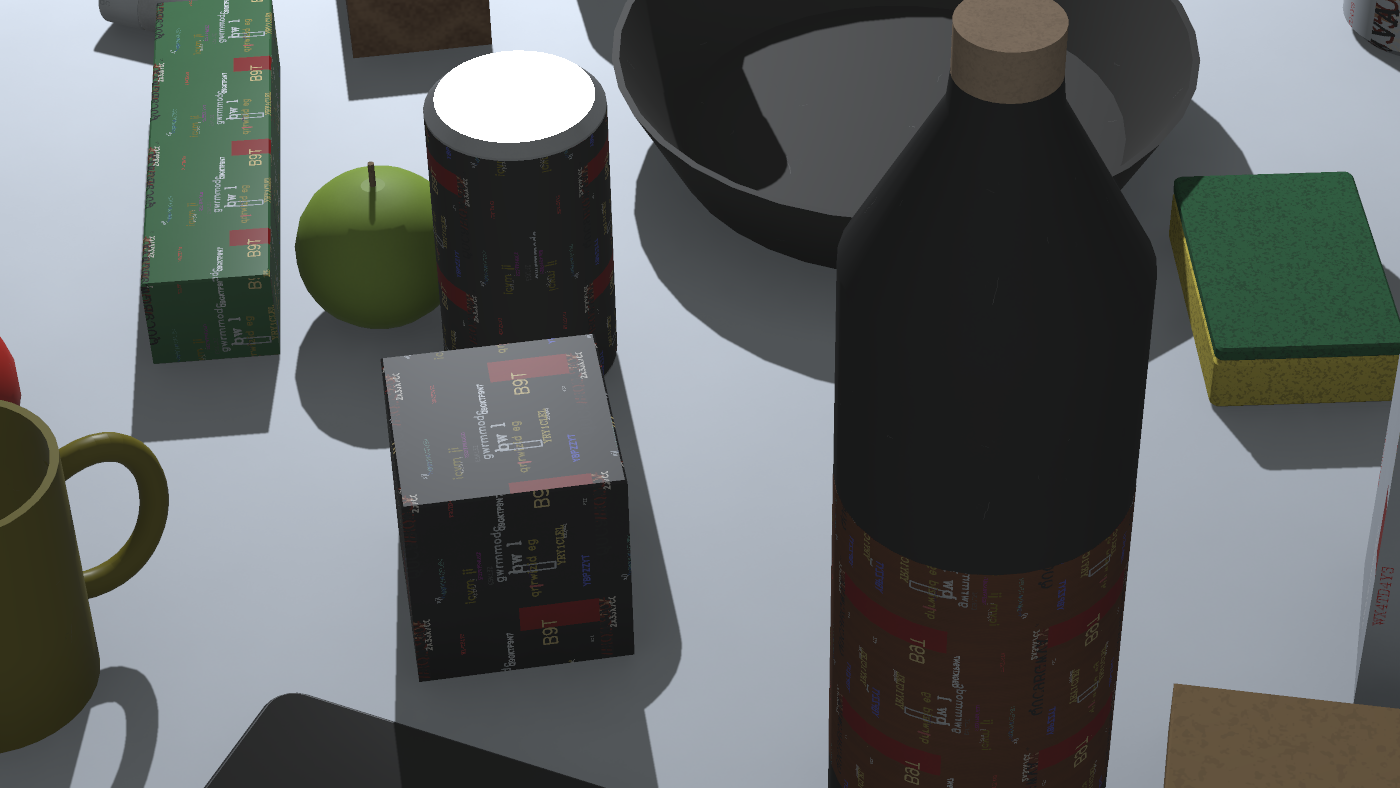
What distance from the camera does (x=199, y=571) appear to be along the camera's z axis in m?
1.104

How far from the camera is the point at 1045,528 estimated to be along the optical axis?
863 mm

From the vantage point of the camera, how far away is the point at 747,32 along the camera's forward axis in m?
1.351

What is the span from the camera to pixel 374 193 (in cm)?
117.6

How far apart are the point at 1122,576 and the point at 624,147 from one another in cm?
44.7

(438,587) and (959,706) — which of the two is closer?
(959,706)

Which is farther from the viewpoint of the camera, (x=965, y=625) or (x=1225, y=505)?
(x=1225, y=505)

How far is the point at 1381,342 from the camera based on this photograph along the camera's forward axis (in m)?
1.146

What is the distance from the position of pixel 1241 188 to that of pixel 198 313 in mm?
408

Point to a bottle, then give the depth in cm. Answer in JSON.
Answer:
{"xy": [986, 433], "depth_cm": 83.8}

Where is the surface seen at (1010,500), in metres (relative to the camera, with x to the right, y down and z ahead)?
(0.085, 0.029, 0.854)

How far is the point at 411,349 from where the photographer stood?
1.198 metres

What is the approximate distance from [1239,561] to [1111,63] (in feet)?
0.976

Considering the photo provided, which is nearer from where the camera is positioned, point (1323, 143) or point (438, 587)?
point (438, 587)

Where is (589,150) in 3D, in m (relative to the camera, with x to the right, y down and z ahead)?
(-0.039, -0.087, 1.106)

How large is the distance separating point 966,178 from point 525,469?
0.841ft

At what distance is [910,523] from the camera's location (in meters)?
0.869

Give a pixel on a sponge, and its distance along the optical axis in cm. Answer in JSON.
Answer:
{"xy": [1284, 289], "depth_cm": 117.1}

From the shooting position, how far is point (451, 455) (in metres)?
1.027
